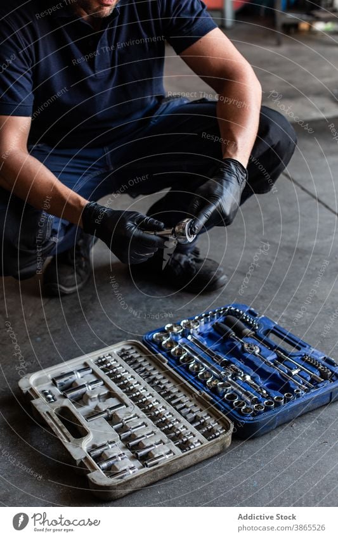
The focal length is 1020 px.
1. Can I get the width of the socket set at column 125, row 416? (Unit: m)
0.406 metres.
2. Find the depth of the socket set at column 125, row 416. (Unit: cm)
188.5 centimetres.
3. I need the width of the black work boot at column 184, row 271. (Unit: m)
0.090 metres.
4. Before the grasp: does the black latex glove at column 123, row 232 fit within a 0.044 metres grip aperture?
No.
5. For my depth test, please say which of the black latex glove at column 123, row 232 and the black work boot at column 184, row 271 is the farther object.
The black work boot.
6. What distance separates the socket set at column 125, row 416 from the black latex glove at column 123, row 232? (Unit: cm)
35.8 centimetres.
